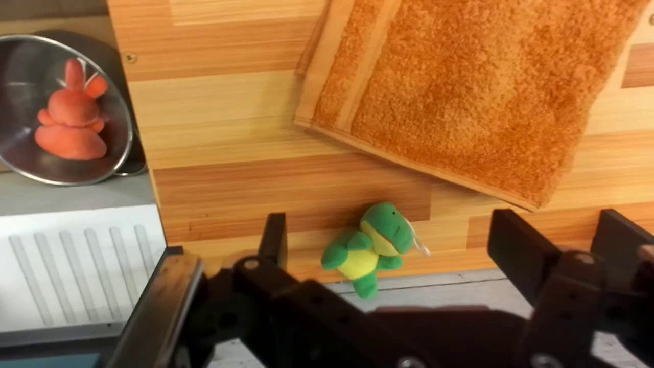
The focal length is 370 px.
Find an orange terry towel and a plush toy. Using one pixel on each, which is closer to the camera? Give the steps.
Orange terry towel: at (455, 83), depth ≈ 23.0 cm
Plush toy: at (67, 137), depth ≈ 31.0 cm
Comparison: 23.0 < 31.0
Closer: orange terry towel
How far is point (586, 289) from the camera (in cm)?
9.1
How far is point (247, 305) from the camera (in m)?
0.103
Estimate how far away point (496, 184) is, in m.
0.243
